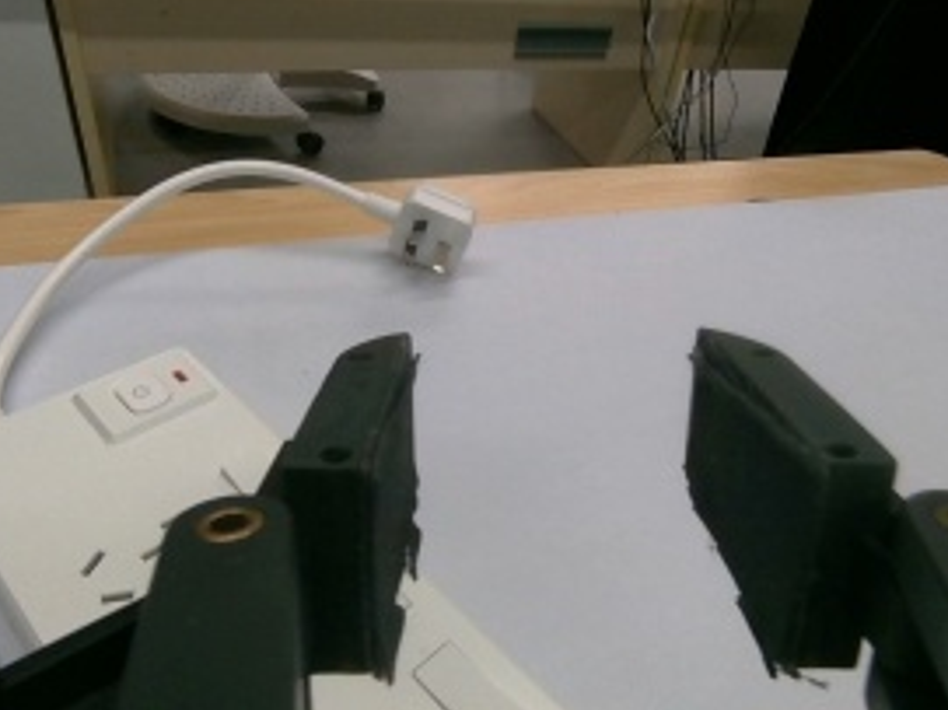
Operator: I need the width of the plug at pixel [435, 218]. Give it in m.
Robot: 0.036 m
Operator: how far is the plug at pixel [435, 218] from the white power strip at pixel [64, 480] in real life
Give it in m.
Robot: 0.196 m
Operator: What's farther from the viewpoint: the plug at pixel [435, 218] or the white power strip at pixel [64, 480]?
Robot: the plug
